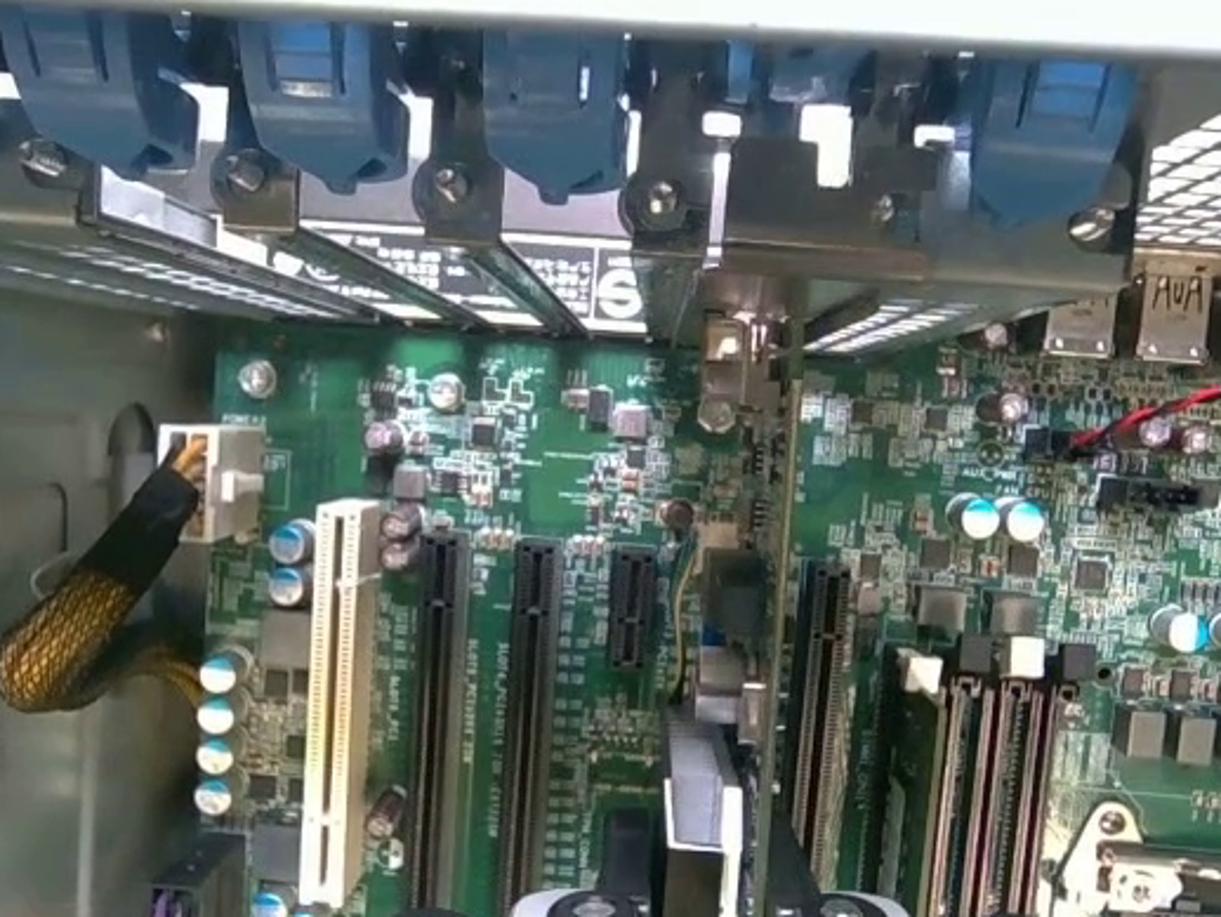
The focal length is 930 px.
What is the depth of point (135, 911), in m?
0.20
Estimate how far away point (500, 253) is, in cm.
10.0
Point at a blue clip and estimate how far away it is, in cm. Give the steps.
Position in the image: (555, 111)
Edges: (485, 115), (624, 118)
Size in the image = sqrt((624 - 485)**2 + (118 - 115)**2) = 139 px
Actual size ~ 1.2 cm
Depth = focal length * actual size / size in the image = 930 * 1.2 / 139 = 8.0 cm
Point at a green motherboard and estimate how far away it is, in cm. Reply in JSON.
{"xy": [555, 453], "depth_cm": 20.2}
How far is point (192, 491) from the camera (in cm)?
16.4
